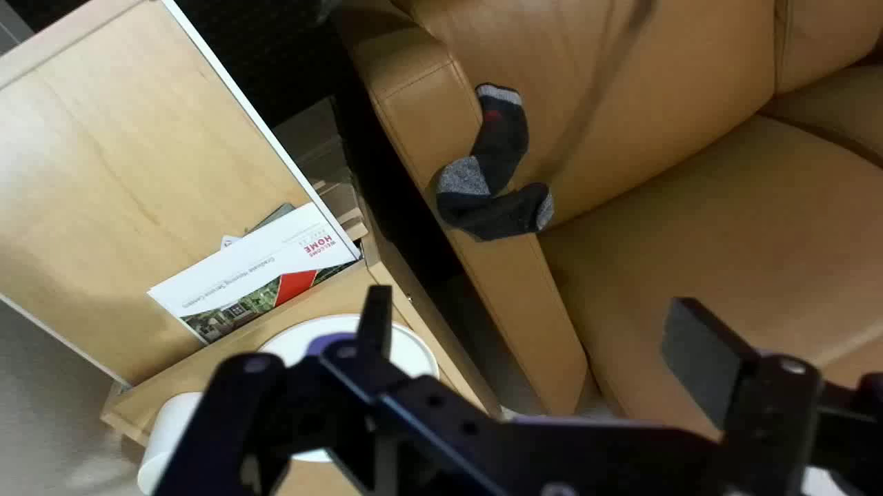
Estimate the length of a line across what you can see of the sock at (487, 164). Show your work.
Actual size ≈ 10.6 cm
Opposite edges: (438, 180), (524, 153)
Size in pixels = √((524 − 438)² + (180 − 153)²) = 90 px
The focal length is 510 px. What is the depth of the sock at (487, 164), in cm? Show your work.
Distance from the camera = focal length × actual size ÷ size in pixels = 510 × 10.6 ÷ 90 = 60.1 cm
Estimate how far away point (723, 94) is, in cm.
84.2
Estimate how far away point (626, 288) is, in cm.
82.4
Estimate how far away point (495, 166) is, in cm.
57.3
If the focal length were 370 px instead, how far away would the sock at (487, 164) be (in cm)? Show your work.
Distance from the camera = focal length × actual size ÷ size in pixels = 370 × 10.6 ÷ 90 = 43.6 cm
